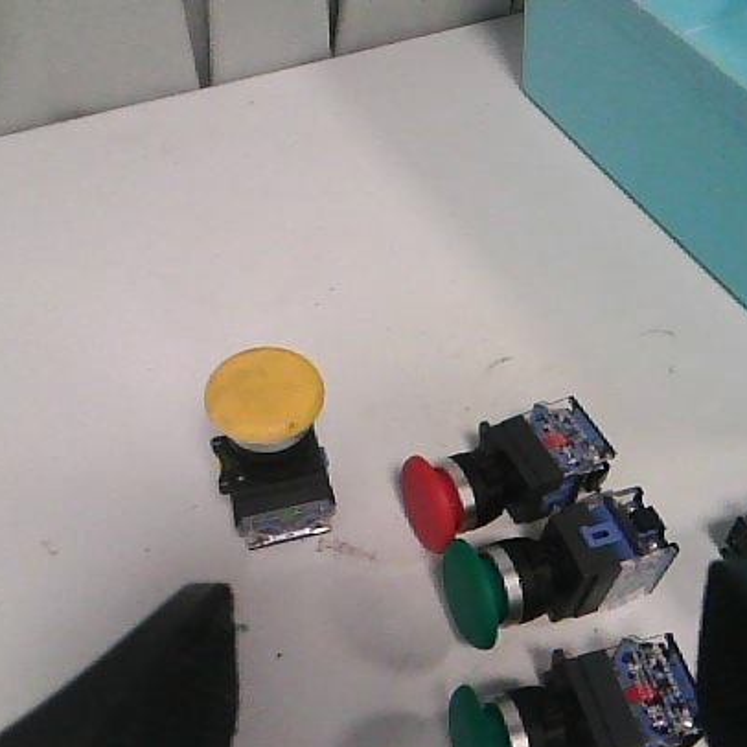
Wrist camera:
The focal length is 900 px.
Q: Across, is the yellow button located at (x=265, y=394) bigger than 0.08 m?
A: no
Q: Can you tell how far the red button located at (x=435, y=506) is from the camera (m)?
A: approximately 0.31 m
